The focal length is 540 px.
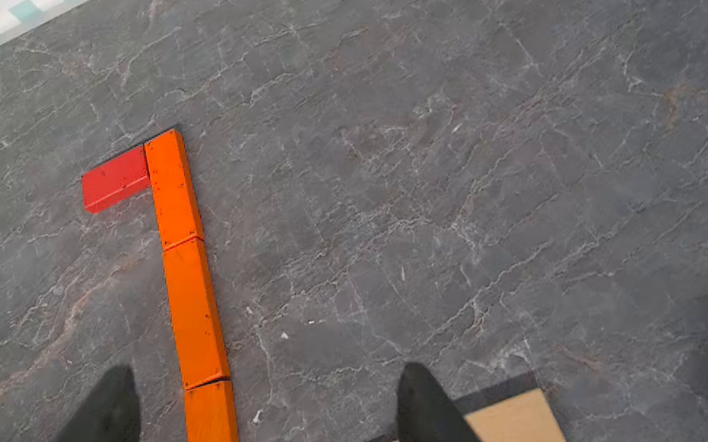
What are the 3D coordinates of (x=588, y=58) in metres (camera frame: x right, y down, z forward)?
(0.158, -0.107, 0.384)

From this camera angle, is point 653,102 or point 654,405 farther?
point 653,102

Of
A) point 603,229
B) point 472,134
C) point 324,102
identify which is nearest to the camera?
point 603,229

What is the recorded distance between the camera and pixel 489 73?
0.40 m

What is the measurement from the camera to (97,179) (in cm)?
42.7

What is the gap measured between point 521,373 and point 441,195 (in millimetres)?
107

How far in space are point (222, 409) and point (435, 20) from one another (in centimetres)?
30.2

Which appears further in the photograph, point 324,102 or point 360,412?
point 324,102

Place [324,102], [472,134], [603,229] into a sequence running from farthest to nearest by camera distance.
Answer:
[324,102] > [472,134] > [603,229]

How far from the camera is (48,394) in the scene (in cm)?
40.1

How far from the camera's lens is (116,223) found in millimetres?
428

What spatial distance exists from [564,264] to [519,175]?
0.185ft

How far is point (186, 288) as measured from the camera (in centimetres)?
38.4

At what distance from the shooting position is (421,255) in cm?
37.3

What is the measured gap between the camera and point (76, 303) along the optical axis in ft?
1.37

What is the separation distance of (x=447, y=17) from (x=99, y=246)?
33.0 centimetres

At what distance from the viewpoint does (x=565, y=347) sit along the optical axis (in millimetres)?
344

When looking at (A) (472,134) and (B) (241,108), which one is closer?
(A) (472,134)

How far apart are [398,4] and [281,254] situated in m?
0.21

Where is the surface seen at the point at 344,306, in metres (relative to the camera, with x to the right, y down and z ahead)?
(-0.009, 0.049, 0.375)

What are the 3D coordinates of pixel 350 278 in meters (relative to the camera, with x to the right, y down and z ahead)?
(-0.005, 0.033, 0.379)

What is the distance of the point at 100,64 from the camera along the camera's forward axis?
1.578ft
